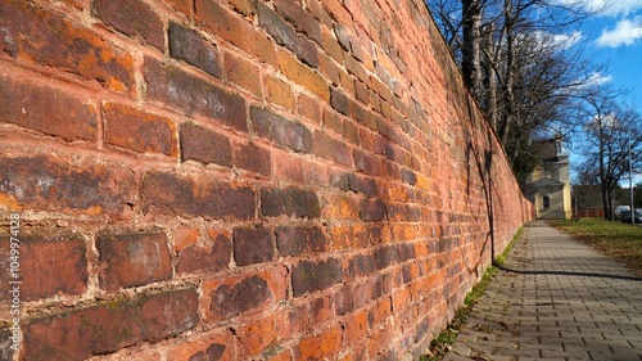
Guess how far the brick @ (x=111, y=326) is from the lens. Roughly is fine.
I'd estimate 952 millimeters.
